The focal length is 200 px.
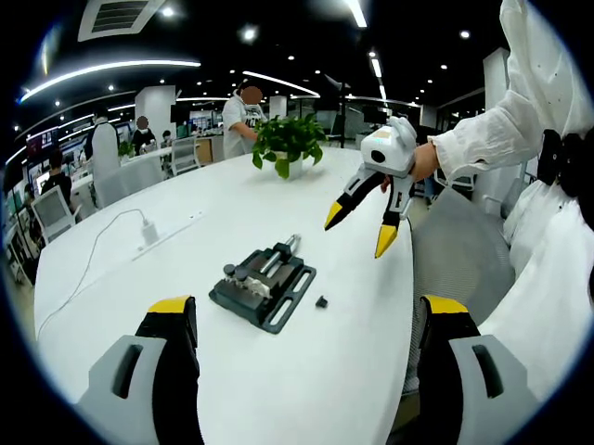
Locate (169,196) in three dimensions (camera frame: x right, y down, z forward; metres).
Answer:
(-0.577, -0.087, 0.698)

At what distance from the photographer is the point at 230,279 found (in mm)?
265

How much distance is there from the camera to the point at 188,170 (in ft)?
8.934

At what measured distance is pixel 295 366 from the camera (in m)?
0.194

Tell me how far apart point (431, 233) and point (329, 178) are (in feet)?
1.957

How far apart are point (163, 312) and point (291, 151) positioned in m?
0.780

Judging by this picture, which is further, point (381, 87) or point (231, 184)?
point (381, 87)

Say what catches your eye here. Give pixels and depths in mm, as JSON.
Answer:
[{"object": "stopper", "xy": [320, 300], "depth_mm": 285}, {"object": "vise", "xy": [263, 283], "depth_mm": 270}]

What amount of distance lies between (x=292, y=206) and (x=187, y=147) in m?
2.952

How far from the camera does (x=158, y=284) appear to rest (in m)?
0.288

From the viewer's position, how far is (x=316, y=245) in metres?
0.438

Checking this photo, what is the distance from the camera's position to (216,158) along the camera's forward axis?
14.126ft

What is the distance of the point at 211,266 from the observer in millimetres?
354

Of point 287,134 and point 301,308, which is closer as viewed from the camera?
point 301,308

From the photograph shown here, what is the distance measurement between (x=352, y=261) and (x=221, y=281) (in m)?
0.254

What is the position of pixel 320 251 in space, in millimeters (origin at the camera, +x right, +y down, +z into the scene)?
(37, 76, 414)

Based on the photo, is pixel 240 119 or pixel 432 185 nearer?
pixel 240 119

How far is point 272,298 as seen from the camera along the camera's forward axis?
0.270m
